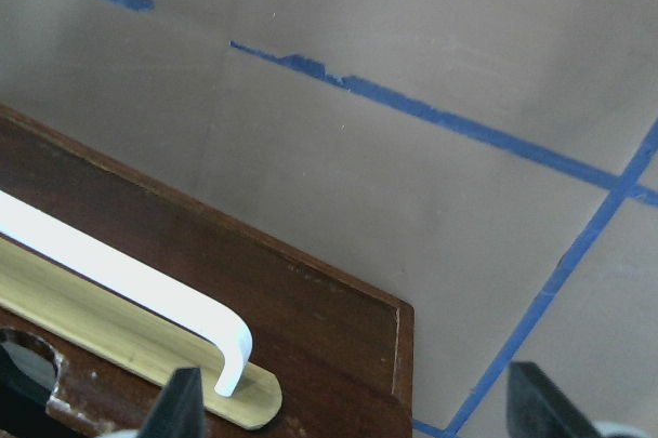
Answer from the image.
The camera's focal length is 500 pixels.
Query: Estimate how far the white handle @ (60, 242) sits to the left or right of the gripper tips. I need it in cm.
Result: left 10.8
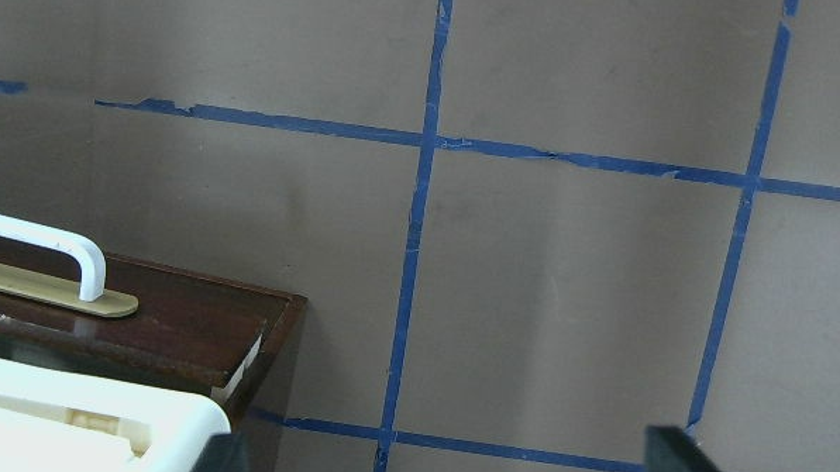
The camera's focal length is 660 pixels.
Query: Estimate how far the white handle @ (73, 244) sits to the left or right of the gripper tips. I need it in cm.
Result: left 17.7
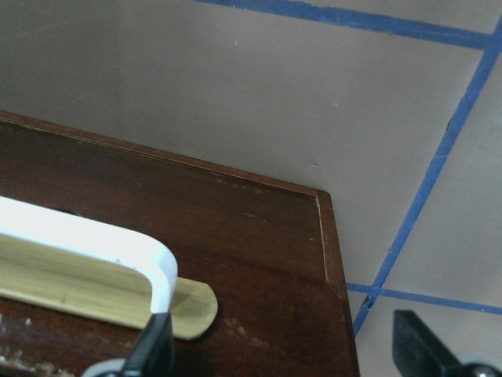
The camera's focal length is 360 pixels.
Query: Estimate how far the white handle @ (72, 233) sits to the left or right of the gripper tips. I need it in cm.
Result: left 8.1
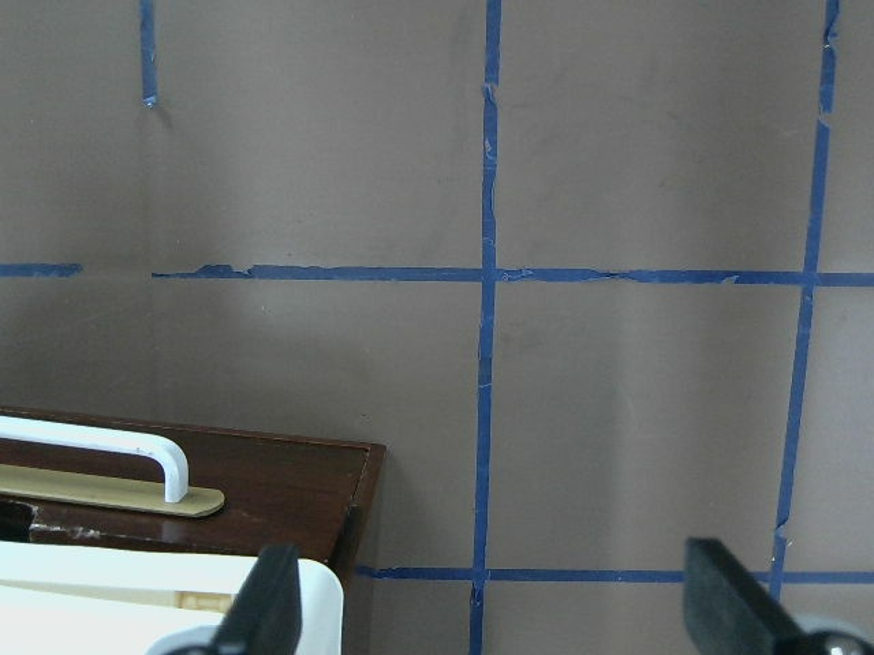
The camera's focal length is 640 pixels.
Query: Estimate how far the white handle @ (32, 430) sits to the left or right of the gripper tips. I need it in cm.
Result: left 21.6
